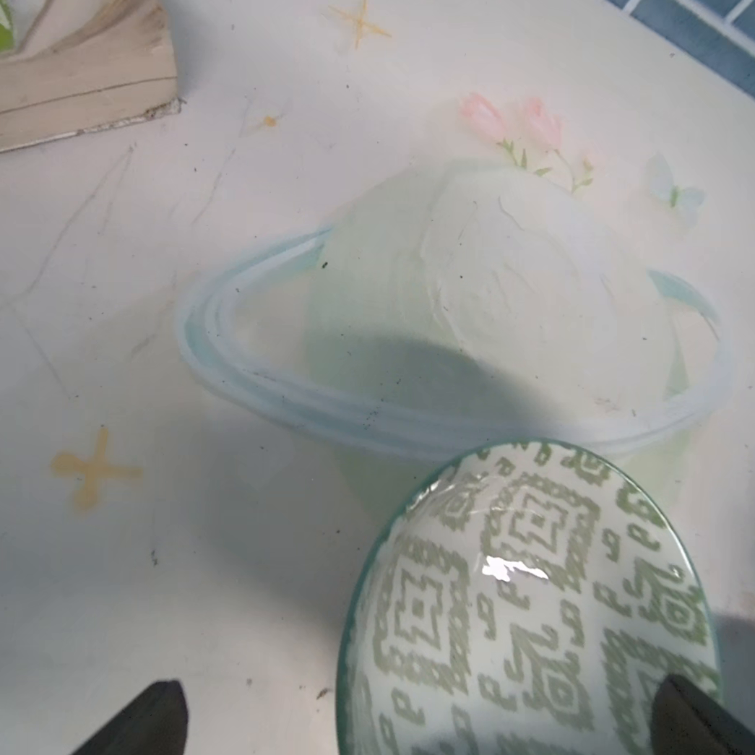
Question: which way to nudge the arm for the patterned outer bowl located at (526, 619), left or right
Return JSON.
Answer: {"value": "right"}

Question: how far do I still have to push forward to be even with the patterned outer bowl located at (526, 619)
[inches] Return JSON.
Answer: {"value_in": 2.3}

